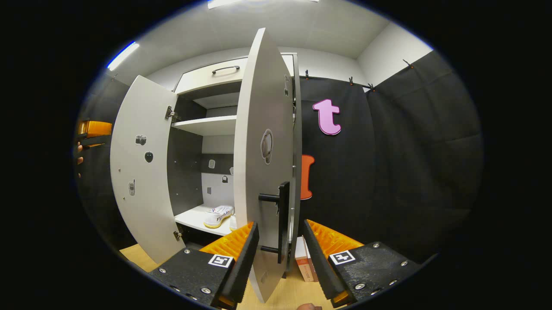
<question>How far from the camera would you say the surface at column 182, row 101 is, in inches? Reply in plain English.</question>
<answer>The surface at column 182, row 101 has a depth from the camera of 18.5 in.</answer>
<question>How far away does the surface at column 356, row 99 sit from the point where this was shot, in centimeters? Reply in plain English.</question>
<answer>The distance from the camera to the surface at column 356, row 99 is 80.7 cm.</answer>
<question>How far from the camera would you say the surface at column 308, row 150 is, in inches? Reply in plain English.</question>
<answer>The surface at column 308, row 150 appears at a camera distance of 30.6 in.</answer>
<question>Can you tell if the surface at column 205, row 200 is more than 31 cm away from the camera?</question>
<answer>yes</answer>
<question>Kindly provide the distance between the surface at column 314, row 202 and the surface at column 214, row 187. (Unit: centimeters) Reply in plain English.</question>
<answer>The distance from the surface at column 314, row 202 to the surface at column 214, row 187 is 57.5 cm.</answer>
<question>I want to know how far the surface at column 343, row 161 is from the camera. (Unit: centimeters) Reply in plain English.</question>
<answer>In this image, the depth of the surface at column 343, row 161 is roughly 76.6 cm.</answer>
